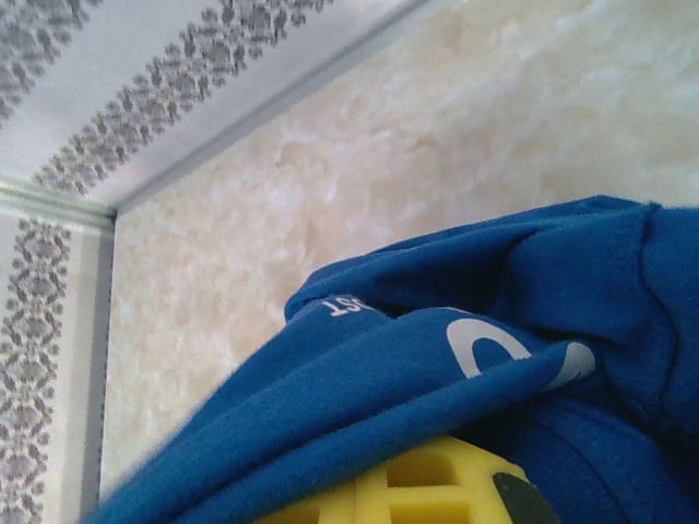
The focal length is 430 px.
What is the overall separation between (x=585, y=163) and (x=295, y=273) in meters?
0.252

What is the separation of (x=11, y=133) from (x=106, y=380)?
13.09 inches

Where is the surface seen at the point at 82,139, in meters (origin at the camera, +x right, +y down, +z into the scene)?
(-0.337, -0.161, 0.536)

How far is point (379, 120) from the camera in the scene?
1.244 feet

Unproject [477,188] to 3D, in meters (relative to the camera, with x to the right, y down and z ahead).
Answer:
(0.093, -0.057, 0.312)

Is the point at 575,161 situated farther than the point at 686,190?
Yes

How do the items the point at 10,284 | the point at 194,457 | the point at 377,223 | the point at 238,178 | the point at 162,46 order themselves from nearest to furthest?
the point at 194,457 → the point at 377,223 → the point at 162,46 → the point at 238,178 → the point at 10,284

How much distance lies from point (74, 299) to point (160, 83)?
375mm

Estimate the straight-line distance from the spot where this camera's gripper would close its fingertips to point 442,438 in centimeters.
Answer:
2.6

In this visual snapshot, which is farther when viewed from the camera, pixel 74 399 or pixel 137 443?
pixel 74 399

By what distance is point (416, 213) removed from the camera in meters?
0.339

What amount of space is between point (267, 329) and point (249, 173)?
179mm

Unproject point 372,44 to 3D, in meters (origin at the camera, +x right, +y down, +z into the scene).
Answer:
(0.022, -0.211, 0.405)

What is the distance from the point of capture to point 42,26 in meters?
0.388

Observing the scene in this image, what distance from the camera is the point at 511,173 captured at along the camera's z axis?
299 millimetres

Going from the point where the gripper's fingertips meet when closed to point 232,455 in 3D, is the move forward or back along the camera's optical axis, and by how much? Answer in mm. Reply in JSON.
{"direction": "back", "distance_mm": 36}

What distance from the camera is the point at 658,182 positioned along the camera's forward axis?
0.806 feet

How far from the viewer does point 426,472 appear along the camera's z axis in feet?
0.235

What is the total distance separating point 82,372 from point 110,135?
13.62 inches

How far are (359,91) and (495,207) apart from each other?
0.598 feet

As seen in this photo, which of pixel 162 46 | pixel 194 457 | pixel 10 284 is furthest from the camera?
pixel 10 284

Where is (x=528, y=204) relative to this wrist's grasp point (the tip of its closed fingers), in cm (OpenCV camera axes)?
(11.9, -7.7, 19.5)

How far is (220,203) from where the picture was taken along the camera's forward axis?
499 millimetres

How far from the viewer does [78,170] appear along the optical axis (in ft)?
1.961

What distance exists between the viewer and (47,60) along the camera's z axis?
16.64 inches

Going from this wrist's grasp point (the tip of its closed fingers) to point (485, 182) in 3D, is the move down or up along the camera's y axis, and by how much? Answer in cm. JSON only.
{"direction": "up", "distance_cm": 9.6}

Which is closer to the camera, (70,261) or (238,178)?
(238,178)
